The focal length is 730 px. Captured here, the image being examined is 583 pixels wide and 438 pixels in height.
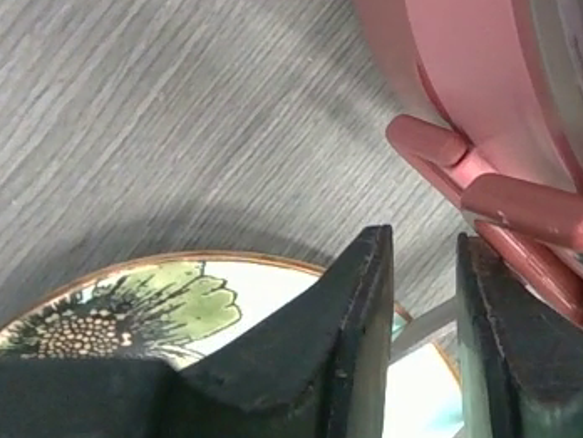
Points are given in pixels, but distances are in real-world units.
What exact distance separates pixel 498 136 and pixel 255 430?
9.6 centimetres

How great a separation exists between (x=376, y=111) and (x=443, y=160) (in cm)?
11.4

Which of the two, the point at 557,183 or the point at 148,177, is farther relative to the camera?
the point at 148,177

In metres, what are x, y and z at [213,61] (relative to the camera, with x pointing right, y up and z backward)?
(-0.025, 0.054, -0.252)

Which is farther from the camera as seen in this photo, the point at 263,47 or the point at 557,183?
the point at 263,47

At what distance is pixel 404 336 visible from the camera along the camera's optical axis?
0.259 meters

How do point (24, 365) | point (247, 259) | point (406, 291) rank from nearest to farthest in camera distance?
point (24, 365) < point (247, 259) < point (406, 291)

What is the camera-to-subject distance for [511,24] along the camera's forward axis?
108mm

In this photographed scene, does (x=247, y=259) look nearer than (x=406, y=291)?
Yes

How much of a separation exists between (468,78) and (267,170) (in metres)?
0.138

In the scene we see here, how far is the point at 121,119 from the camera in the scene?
0.838 feet

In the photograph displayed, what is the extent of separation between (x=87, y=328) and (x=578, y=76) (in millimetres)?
207

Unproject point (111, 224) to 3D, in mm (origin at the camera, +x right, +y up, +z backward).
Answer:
(-59, -1, -265)

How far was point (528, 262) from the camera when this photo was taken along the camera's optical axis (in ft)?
0.385

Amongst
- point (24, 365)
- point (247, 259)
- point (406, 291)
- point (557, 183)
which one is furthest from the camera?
point (406, 291)

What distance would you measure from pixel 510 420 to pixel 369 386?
0.050m

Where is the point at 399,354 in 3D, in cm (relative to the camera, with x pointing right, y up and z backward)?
(3.9, -4.8, -25.9)

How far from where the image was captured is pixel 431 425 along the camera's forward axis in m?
0.273

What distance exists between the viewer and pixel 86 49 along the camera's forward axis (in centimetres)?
24.9

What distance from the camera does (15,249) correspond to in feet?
0.867

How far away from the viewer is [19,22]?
0.804 feet

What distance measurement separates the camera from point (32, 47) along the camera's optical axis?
0.811ft

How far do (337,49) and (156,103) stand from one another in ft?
0.210
